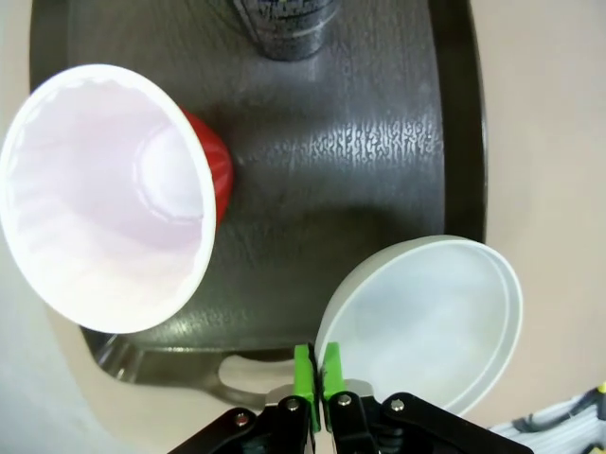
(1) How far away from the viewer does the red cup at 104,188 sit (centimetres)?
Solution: 17.1 cm
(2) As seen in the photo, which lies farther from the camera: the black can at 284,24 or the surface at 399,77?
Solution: The surface at 399,77
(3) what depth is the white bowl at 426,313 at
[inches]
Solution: 6.2 in
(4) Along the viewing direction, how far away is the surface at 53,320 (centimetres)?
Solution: 24.2 cm
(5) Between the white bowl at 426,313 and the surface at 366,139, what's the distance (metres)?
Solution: 0.106 m
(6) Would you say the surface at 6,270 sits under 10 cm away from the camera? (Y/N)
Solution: N
